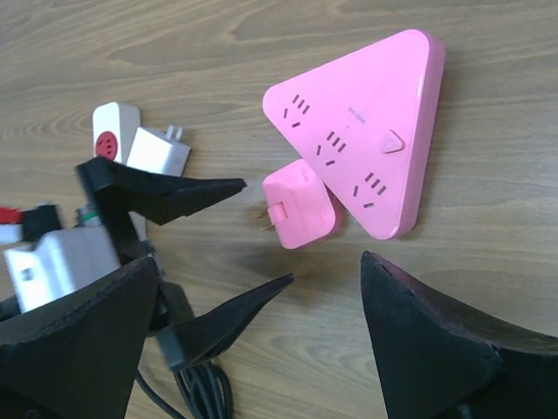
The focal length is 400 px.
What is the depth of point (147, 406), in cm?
43.6
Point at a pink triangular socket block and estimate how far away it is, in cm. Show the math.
Pixel: (356, 115)
Endpoints: (344, 57), (414, 222)
Apparent size = sqrt((414 - 344)^2 + (222 - 57)^2) = 179 px
Real size ≈ 12.1 cm
Depth = focal length * real size / apparent size = 400 * 12.1 / 179 = 27.0 cm
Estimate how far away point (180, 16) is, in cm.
41.3
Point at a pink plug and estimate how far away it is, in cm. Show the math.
Pixel: (302, 210)
Endpoints: (284, 167), (316, 240)
Apparent size = sqrt((316 - 284)^2 + (240 - 167)^2) = 80 px
Real size ≈ 6.4 cm
Depth = focal length * real size / apparent size = 400 * 6.4 / 80 = 32.0 cm
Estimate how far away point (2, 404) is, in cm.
6.4
